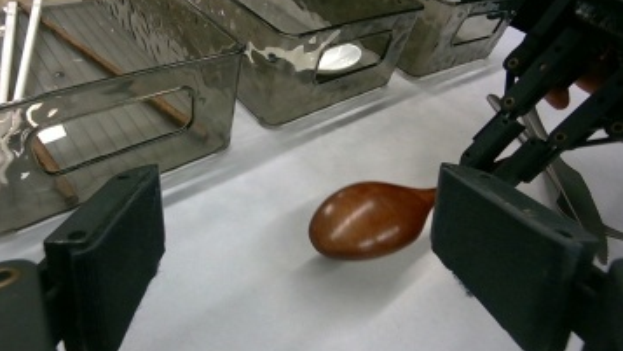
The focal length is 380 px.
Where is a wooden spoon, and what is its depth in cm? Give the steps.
Pixel: (367, 222)
Opposite edges: (372, 182), (372, 257)
Size in pixels = 257 - 182 = 75 px
Actual size: about 3.8 cm
Distance = focal length * actual size / size in pixels = 380 * 3.8 / 75 = 19.3 cm
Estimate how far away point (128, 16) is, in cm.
33.6
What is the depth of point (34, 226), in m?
0.196
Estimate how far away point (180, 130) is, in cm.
22.1
